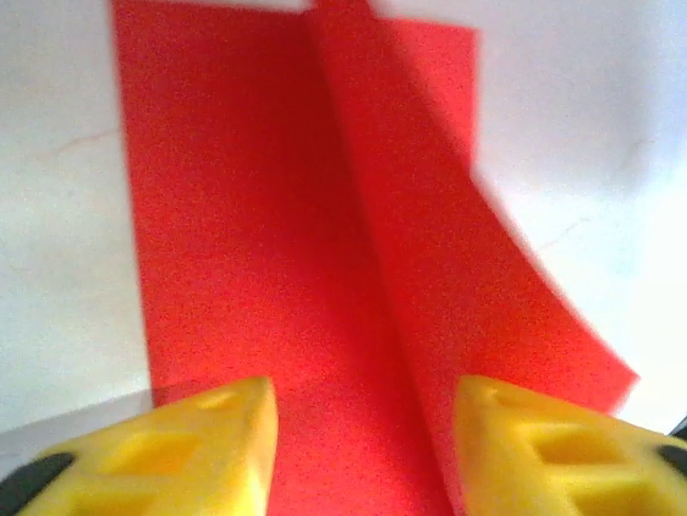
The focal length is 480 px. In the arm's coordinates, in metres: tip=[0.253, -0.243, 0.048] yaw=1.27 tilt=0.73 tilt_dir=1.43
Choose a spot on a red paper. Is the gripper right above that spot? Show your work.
Red paper: pixel (270, 278)
Going straight down, the gripper lands at: (275, 333)
Error right in the image ≈ 0.000 m
Error up in the image ≈ 0.015 m
Image right, in the arm's axes = (cos(yaw), sin(yaw)) = (cos(1.27), sin(1.27)) = (0.296, 0.955)
Image up, in the arm's axes = (-sin(yaw), cos(yaw)) = (-0.955, 0.296)
Move = error right × image right + error up × image up = 0.000 × (0.296, 0.955) + 0.015 × (-0.955, 0.296) = (-0.014, 0.004) m
Goal = tip + move = (0.253, -0.243) + (-0.014, 0.004) = (0.239, -0.239) m
Distance to move = √((-0.014)² + 0.004²) = 0.015 m
Lined up (within 0.02 m)? 0.015 < 0.02, so yes
